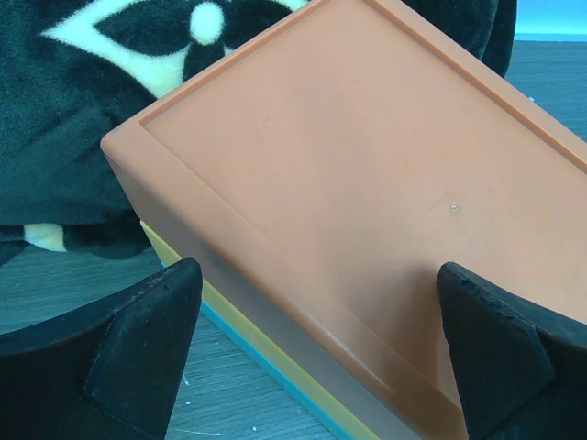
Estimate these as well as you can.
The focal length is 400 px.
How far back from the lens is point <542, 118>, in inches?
7.1
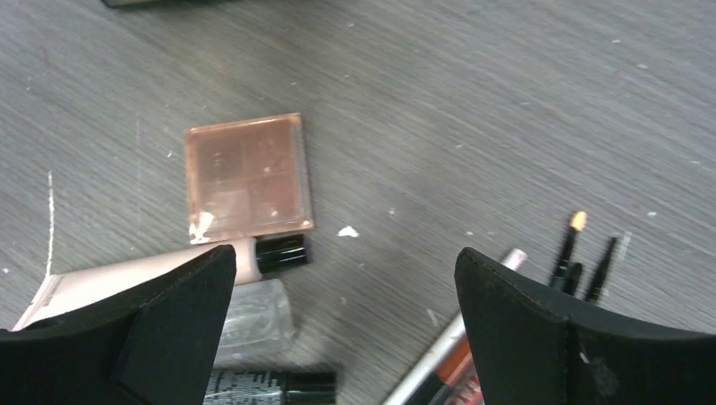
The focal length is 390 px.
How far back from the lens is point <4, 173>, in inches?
8.9
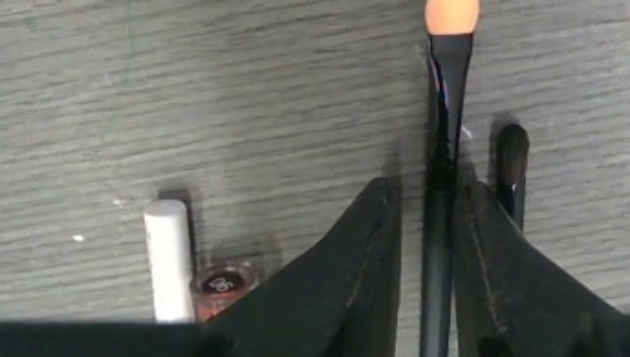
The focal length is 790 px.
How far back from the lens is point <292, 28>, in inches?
5.5
